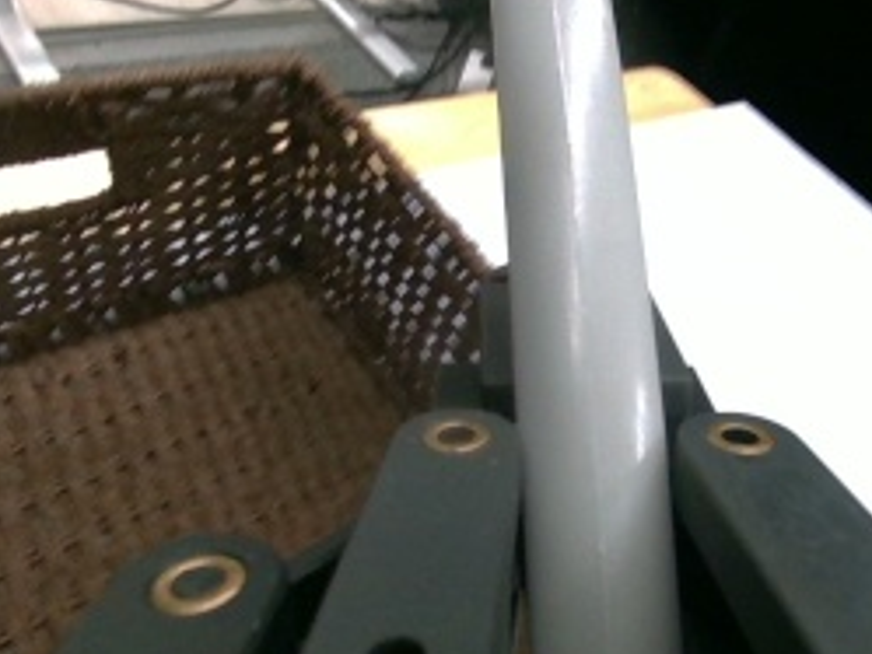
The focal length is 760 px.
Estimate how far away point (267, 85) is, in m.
0.33
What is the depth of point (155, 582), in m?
0.06
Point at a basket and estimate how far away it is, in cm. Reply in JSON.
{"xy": [96, 375], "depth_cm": 33.9}
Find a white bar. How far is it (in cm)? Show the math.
Pixel: (607, 631)
Edges: (520, 399), (656, 390)
Size in the image = √((656 − 520)² + (399 − 390)²) = 136 px
Actual size ≈ 1.5 cm
Distance from the camera = focal length × actual size ÷ size in the image = 760 × 1.5 ÷ 136 = 8.4 cm
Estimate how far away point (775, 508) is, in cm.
7.1
